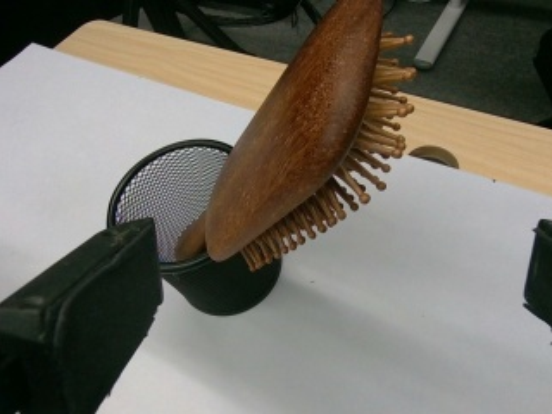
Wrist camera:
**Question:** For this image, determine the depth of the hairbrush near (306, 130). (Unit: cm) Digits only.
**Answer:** 10.1

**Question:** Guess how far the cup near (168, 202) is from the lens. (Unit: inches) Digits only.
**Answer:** 10.5

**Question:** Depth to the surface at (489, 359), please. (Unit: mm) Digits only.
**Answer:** 229

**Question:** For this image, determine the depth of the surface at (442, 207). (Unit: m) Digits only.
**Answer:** 0.291

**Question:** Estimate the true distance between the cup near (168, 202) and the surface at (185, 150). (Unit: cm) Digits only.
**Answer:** 4.2

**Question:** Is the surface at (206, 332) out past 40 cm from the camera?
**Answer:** no

